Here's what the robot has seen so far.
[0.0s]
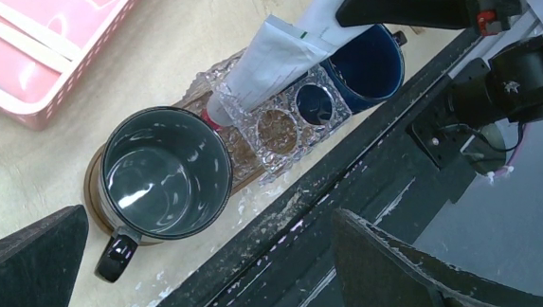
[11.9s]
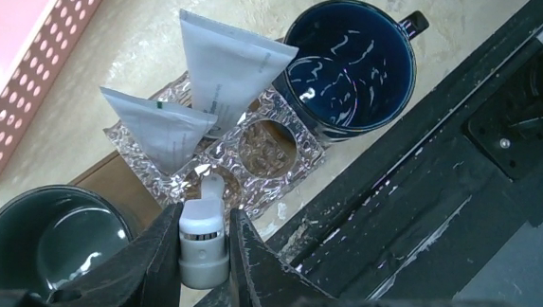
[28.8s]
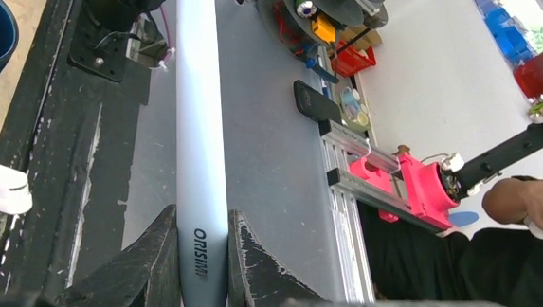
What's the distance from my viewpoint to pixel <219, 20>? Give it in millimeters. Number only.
743
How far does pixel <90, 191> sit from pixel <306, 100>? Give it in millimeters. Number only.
494
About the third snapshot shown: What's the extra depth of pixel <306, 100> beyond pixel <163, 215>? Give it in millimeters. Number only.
688
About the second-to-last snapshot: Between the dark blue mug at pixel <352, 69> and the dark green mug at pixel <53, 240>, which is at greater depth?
dark blue mug
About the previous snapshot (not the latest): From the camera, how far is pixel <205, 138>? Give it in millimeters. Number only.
241
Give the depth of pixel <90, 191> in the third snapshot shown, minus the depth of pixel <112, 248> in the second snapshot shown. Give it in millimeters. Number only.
125
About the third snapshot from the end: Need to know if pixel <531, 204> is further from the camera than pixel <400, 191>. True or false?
True.
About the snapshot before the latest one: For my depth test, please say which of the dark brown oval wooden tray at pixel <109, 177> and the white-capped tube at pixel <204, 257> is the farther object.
dark brown oval wooden tray
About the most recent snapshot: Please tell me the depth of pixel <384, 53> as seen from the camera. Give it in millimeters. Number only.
3143
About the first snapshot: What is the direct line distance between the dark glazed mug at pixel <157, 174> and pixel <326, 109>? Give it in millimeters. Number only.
154
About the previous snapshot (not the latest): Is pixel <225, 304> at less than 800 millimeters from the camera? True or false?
True.
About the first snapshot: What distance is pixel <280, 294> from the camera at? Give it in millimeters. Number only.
404
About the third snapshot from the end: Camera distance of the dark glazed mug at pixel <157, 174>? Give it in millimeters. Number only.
343
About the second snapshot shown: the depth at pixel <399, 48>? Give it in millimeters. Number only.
282
